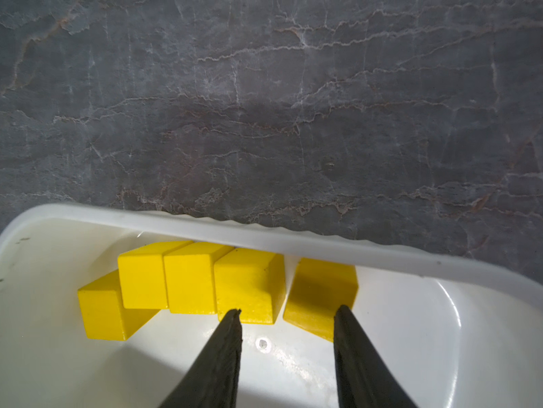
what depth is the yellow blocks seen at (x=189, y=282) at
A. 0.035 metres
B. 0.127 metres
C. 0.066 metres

B.

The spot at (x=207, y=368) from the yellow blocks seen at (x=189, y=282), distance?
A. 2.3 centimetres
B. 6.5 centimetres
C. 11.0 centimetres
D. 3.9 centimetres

B.

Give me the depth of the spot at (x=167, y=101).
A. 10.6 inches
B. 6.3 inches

B.

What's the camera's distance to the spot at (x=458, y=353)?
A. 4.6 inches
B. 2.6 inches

A.

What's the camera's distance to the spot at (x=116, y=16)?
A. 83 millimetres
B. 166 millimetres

B.

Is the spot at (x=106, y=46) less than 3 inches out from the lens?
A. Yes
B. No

B.

